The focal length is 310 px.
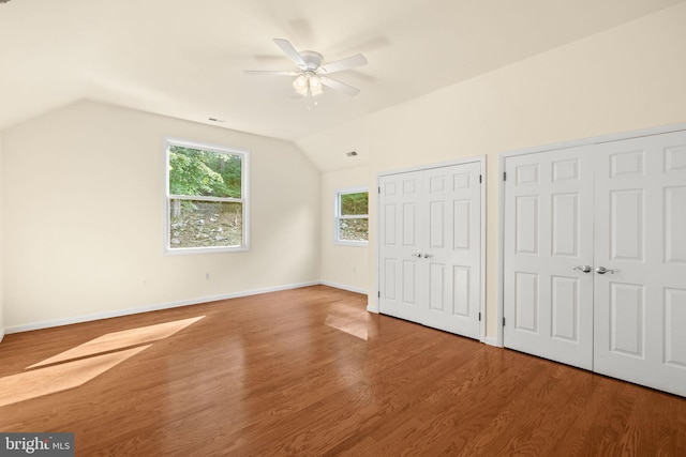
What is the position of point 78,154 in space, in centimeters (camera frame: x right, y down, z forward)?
(-357, -100, 416)

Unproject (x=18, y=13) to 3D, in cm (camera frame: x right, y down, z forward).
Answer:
(-199, -132, 189)

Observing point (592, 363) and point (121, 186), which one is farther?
point (121, 186)

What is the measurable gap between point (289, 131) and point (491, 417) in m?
5.09

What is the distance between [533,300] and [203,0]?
388cm

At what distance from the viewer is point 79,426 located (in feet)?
6.57

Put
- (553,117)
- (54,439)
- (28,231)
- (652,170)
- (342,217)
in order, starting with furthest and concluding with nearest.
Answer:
(342,217) > (28,231) > (553,117) > (652,170) > (54,439)

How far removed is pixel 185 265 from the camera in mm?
5074

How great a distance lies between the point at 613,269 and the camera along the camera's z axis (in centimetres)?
265

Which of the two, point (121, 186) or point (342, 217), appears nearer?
point (121, 186)

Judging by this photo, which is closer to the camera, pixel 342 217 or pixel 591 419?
pixel 591 419

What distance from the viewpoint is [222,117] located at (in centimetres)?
484

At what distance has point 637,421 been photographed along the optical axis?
2064 mm

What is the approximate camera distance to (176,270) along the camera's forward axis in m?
4.98

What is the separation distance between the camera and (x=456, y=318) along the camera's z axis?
3703mm

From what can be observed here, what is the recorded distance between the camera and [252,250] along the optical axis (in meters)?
5.84

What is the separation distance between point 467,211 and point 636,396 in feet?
6.86

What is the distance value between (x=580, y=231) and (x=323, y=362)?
2674mm

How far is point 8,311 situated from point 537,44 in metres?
6.51

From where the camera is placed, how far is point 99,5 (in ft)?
7.25

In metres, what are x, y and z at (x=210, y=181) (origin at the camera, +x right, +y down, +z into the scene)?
(-2.31, -0.82, 5.37)

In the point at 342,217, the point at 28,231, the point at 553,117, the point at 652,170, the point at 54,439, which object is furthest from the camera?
the point at 342,217

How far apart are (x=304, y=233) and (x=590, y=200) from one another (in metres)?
4.94
